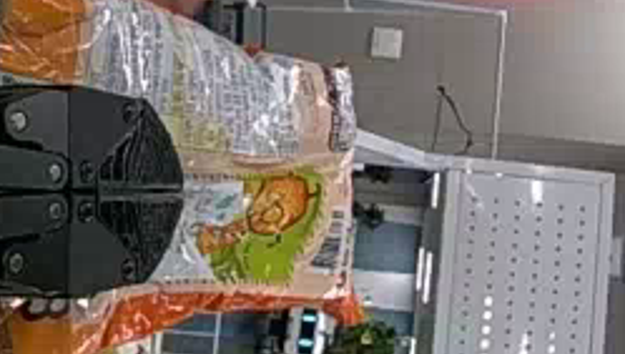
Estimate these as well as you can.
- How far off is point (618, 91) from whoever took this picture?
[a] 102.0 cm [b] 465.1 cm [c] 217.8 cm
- c
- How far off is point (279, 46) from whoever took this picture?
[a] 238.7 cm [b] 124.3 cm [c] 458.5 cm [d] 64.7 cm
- a
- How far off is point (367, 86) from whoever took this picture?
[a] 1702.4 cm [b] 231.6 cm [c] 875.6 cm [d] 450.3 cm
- b
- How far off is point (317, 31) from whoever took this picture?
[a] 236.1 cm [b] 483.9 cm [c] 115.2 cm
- a
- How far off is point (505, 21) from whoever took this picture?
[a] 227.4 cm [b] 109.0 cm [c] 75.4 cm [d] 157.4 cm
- a
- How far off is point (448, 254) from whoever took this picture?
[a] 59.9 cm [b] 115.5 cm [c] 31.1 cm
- a
